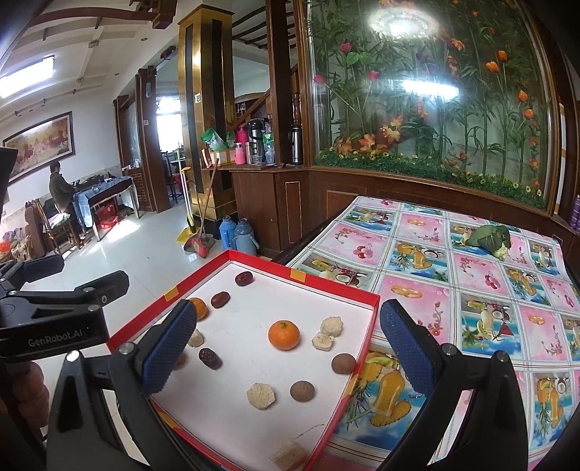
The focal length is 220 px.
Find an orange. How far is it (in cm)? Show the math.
Pixel: (284, 334)
Edge pixels: (267, 335), (301, 335)
Size in the image = 301 - 267 = 34 px
True size ≈ 3.7 cm
Distance from the camera = focal length * true size / size in the image = 220 * 3.7 / 34 = 23.9 cm
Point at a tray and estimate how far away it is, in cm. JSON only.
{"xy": [326, 286], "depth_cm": 31.0}
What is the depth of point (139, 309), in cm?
131.5
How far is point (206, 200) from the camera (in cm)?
208.2
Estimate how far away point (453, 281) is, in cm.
31.8
